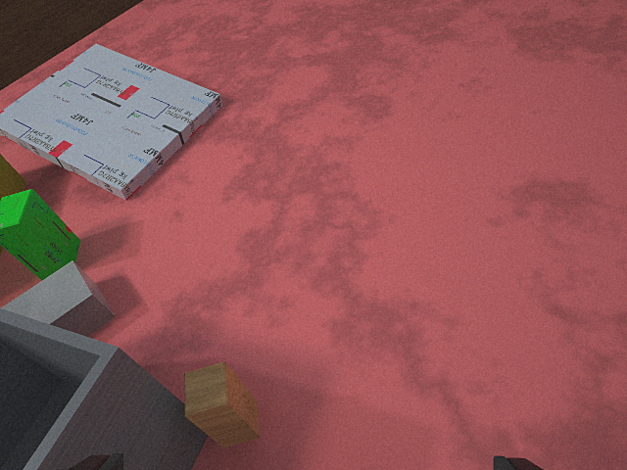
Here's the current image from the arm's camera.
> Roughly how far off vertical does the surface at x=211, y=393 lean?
90 degrees
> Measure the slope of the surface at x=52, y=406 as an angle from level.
1 degree
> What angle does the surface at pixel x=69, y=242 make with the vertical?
0 degrees
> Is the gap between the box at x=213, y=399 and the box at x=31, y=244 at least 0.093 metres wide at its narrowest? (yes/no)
yes
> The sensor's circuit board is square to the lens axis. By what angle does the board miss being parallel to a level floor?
42 degrees
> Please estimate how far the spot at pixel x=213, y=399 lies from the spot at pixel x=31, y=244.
0.212 metres
